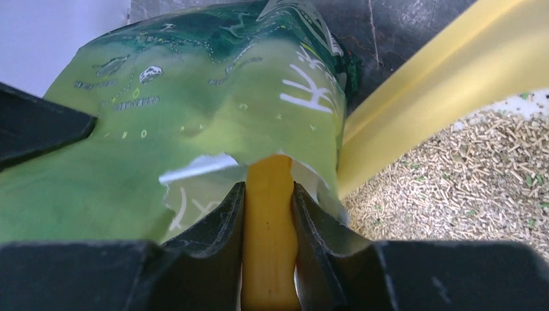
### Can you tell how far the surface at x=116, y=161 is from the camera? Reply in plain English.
The depth is 0.138 m.

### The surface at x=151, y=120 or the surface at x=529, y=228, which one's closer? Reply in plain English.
It's the surface at x=151, y=120.

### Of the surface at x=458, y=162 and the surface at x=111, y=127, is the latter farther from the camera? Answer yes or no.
no

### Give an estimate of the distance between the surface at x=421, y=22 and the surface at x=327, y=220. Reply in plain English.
Around 0.205 m.

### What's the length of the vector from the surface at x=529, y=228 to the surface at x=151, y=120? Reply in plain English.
Estimated: 0.282 m.

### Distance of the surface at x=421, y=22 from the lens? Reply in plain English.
Estimated at 0.219 m.

